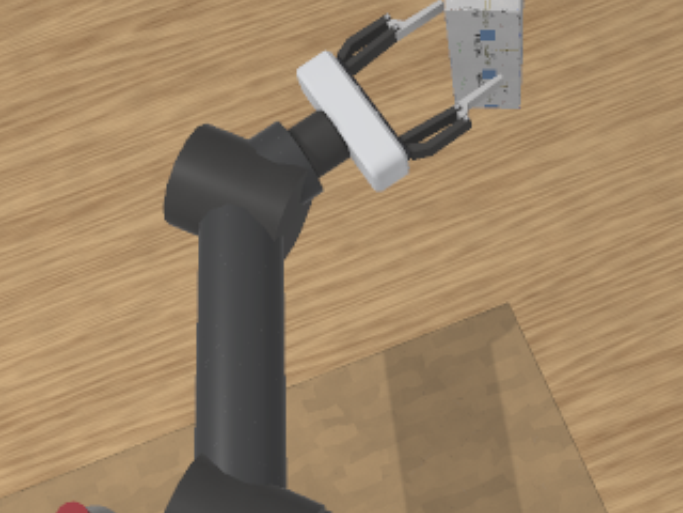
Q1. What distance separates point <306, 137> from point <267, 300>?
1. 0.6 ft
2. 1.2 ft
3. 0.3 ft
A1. 1

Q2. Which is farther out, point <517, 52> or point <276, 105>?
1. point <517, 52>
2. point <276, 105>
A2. 2

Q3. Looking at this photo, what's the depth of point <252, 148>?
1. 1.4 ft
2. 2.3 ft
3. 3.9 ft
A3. 3

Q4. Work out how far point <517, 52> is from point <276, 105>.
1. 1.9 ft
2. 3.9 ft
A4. 2

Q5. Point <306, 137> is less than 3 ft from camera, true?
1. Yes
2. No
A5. 2

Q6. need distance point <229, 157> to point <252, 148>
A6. 0.1 ft

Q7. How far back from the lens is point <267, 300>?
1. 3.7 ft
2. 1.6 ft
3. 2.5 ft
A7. 1

